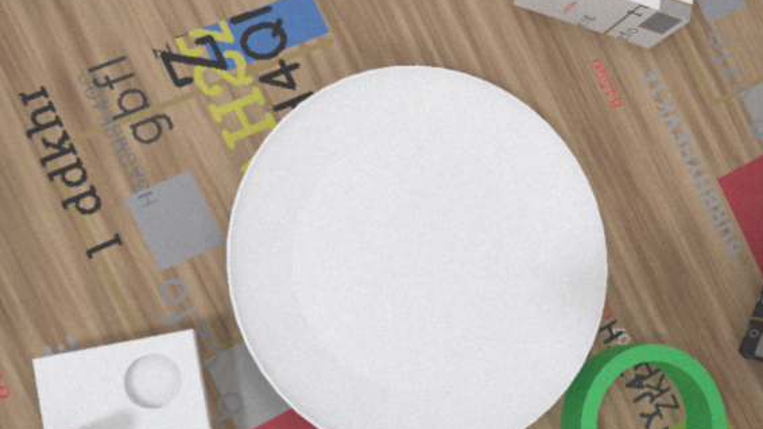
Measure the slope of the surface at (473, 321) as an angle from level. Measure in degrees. 0 degrees.
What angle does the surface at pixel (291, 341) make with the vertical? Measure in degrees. 67 degrees.
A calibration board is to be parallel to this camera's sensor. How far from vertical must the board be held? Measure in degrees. 74 degrees.
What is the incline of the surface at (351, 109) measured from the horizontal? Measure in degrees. 27 degrees.
